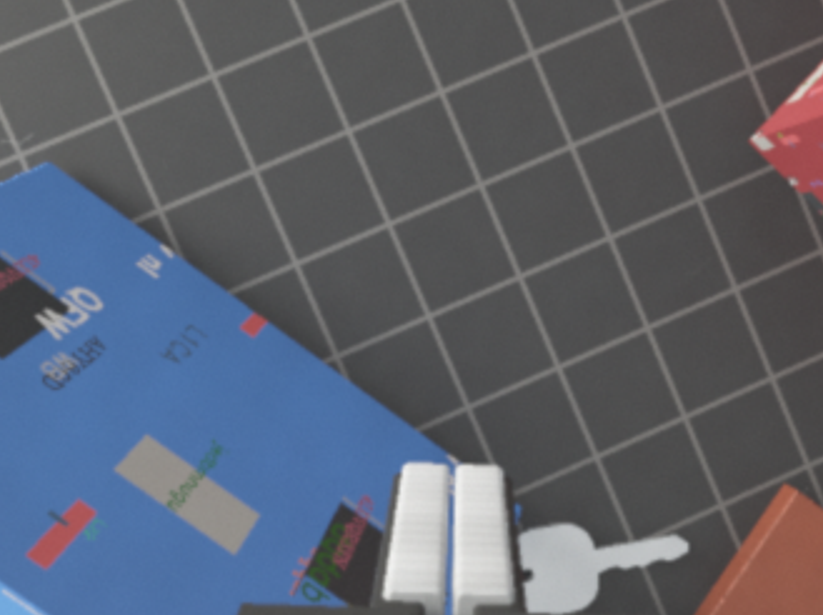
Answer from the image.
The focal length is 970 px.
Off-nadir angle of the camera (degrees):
3 degrees
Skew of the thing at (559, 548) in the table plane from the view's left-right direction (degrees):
9 degrees
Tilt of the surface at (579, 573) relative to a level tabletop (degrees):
0 degrees
